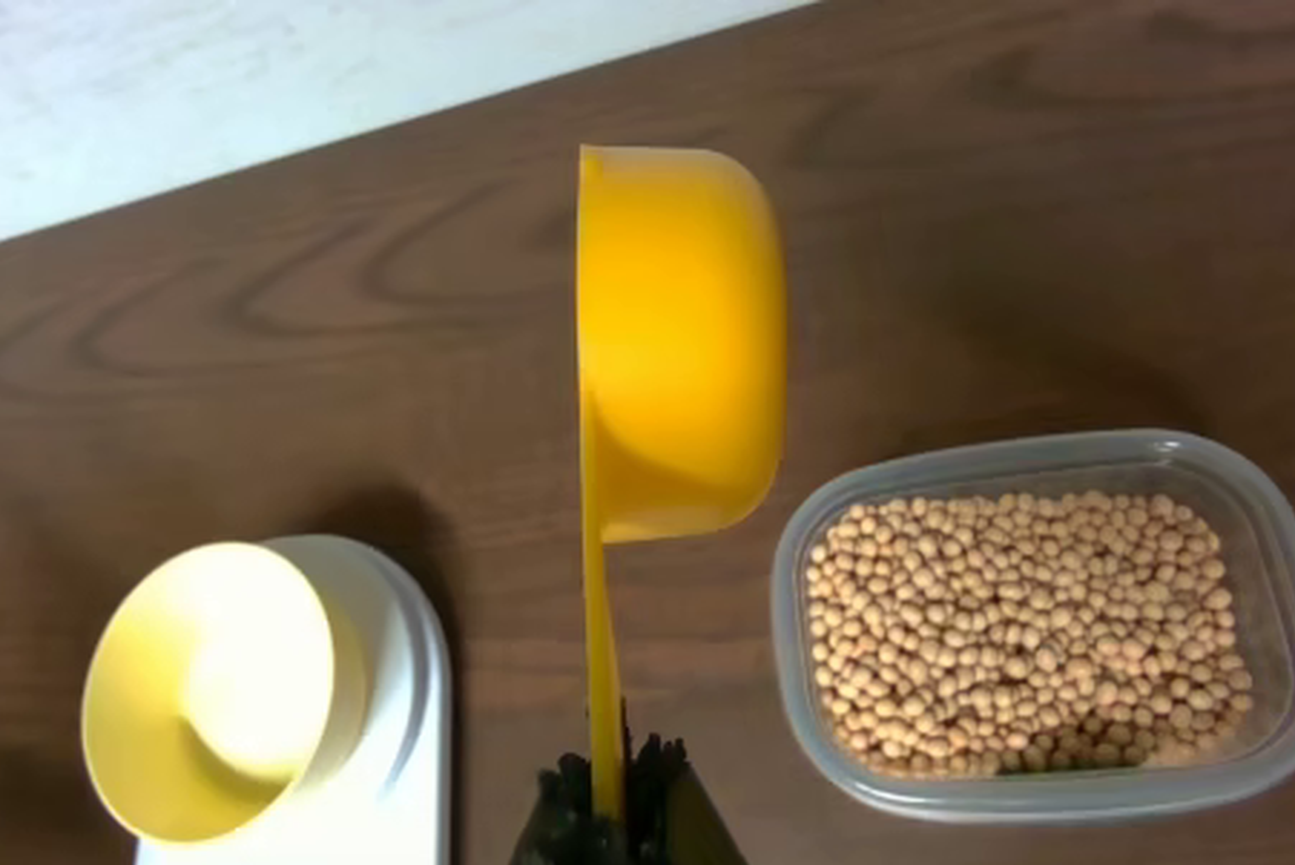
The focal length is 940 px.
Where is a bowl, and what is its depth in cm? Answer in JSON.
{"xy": [1115, 461], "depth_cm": 30.5}
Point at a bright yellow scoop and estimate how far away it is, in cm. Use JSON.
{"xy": [681, 314], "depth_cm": 10.6}
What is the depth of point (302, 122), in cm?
54.6
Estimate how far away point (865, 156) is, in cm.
45.0
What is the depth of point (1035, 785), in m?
0.281
